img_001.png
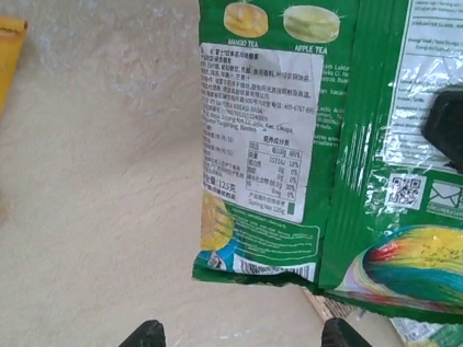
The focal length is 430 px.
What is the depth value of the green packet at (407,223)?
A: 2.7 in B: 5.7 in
B

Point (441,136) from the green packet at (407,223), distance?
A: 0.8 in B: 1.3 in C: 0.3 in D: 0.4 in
B

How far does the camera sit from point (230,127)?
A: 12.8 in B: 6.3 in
B

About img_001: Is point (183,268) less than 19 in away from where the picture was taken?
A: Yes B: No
A

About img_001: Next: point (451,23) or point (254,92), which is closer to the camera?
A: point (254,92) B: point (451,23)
B

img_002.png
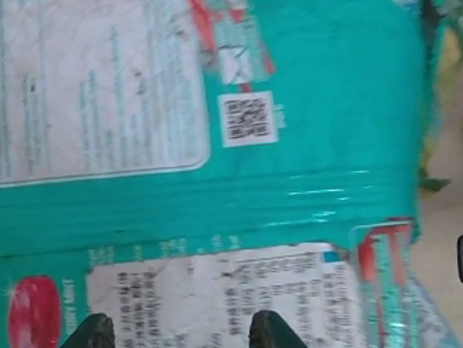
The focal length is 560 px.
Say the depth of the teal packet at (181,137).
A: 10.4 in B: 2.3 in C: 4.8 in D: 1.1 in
C

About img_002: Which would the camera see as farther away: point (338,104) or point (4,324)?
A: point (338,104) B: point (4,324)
A

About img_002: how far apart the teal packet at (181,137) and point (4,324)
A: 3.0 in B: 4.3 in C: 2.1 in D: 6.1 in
C

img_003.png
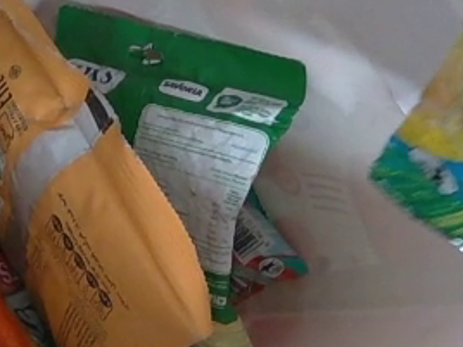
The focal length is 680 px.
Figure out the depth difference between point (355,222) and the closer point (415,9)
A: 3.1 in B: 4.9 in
A

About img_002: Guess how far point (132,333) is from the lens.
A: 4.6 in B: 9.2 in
A

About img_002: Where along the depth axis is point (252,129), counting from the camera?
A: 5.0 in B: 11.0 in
A

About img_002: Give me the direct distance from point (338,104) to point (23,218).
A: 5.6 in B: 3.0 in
B

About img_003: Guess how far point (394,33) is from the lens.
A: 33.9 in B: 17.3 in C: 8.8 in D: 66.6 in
C

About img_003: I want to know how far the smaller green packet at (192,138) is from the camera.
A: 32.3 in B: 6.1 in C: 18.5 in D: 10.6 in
D

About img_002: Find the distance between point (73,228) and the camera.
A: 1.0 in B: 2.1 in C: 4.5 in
C

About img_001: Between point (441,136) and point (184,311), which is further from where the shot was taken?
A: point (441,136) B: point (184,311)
B

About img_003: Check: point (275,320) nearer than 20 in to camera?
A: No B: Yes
B

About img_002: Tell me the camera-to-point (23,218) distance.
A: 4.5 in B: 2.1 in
A

